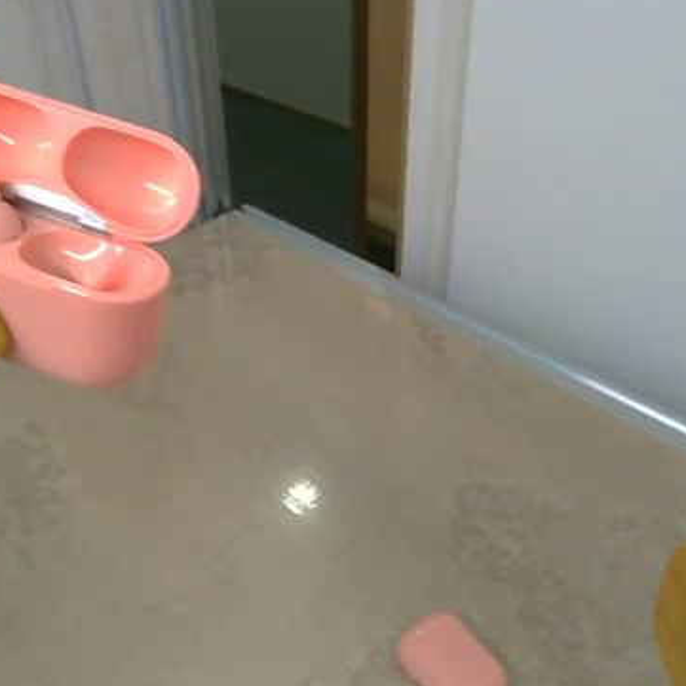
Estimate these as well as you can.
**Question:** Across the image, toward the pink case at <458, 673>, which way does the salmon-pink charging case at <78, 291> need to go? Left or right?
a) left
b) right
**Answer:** b)

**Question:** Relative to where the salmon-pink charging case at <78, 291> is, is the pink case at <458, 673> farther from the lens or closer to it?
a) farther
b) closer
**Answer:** a)

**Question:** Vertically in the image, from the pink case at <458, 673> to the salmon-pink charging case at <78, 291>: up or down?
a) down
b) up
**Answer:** b)

